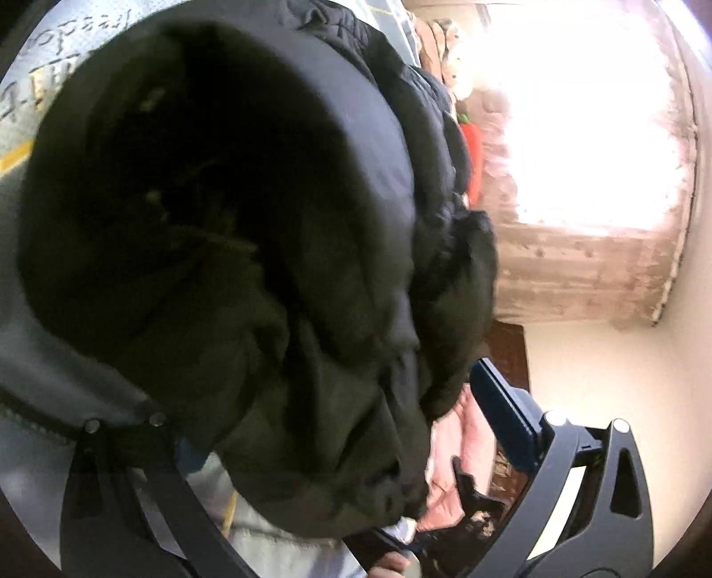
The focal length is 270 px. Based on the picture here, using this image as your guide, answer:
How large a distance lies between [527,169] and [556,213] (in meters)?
0.342

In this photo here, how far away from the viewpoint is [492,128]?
3.979 feet

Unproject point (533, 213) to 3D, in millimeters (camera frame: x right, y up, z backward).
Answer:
(1100, 435, -1404)

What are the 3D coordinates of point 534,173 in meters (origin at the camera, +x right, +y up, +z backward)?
(1.046, 0.642, -1.262)

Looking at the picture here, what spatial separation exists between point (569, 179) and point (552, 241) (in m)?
0.438

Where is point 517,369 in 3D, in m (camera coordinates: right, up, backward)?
(1.111, -0.590, -1.586)

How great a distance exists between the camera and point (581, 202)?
1.209 m

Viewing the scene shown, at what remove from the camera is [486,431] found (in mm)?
900

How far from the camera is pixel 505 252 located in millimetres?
1627

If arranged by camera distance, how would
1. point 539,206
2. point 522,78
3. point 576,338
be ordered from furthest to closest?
point 576,338 → point 539,206 → point 522,78

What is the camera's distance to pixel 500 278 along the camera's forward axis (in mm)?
1732

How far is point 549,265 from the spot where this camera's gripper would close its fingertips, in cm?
194.9

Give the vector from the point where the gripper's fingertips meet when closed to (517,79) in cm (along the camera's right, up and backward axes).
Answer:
(89.6, 116.0, -86.6)

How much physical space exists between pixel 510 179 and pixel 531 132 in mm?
328

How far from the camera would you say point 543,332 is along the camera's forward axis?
5.770 ft

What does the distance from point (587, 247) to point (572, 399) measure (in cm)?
101.1

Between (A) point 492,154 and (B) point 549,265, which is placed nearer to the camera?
(A) point 492,154

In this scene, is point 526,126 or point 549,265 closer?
point 526,126

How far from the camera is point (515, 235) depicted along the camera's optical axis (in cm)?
153.8

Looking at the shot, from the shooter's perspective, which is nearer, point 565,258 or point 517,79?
point 517,79

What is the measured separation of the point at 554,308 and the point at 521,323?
30.6cm

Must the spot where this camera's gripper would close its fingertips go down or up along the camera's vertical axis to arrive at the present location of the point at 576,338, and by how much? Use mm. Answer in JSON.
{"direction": "down", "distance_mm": 392}

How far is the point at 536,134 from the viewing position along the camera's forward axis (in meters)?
1.115

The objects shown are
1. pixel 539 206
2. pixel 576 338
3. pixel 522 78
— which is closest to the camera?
pixel 522 78

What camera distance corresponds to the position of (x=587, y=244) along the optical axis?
1.331 m

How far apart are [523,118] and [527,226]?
0.685m
